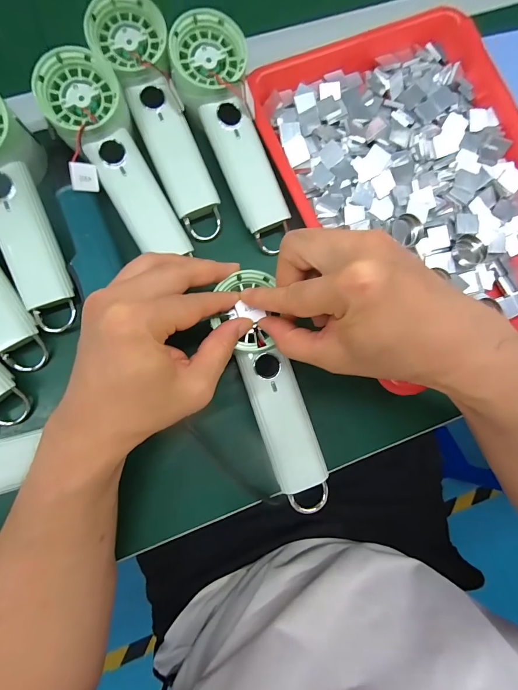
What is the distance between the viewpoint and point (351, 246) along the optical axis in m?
0.180

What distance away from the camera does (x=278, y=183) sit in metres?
0.298

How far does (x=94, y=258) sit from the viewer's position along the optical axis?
0.275 meters

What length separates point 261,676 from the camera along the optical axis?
0.799 feet

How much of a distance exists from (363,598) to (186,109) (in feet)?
1.525

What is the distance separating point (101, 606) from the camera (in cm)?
23.5

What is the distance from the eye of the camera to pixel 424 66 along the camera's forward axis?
0.336 meters

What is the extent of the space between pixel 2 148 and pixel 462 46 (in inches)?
17.30

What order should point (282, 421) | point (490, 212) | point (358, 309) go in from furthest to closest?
point (490, 212) > point (282, 421) > point (358, 309)

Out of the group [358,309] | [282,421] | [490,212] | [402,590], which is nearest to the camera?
[358,309]

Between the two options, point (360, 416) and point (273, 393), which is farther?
point (360, 416)

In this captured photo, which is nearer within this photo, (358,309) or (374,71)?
(358,309)

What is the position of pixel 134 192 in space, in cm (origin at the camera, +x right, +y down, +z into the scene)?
(-10.6, -13.0, 27.8)

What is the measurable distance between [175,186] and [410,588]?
419mm

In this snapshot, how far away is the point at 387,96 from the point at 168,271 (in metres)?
0.309

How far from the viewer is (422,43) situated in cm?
33.7

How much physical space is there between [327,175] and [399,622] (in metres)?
0.391

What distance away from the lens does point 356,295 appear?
0.543 feet

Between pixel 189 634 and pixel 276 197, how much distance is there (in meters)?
0.484

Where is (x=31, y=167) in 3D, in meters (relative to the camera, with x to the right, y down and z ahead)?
(-0.198, -0.154, 0.284)

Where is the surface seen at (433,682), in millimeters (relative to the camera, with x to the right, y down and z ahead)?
(121, 234, 226)

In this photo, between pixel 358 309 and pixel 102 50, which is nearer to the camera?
pixel 358 309

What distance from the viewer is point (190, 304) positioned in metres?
0.205
